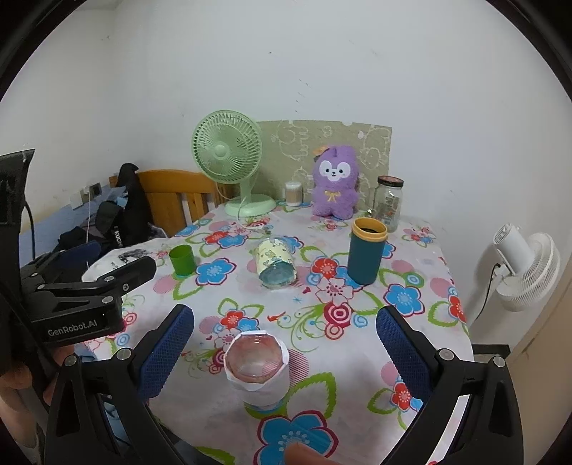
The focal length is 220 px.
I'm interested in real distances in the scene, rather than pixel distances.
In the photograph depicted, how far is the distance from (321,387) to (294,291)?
182mm

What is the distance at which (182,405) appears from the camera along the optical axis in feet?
0.630

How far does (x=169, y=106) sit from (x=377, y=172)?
0.889 meters

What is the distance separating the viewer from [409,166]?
57.5cm

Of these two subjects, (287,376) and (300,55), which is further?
(300,55)

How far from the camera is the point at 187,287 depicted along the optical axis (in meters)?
0.390

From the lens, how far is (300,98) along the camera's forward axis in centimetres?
58.7

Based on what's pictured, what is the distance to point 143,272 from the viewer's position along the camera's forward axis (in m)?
0.137

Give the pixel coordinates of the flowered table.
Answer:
(410, 322)

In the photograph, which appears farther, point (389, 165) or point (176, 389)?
point (389, 165)

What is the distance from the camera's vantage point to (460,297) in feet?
2.243

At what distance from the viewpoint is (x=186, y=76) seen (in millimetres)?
640

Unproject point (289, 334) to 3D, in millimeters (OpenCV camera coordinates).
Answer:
(6, 129, 298)

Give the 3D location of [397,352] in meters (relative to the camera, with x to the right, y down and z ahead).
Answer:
(0.050, 0.049, 0.081)

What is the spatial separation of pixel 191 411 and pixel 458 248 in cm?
87.1

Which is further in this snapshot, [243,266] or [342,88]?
[342,88]

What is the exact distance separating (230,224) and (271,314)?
0.368 metres

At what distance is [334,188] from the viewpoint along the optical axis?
1.964ft
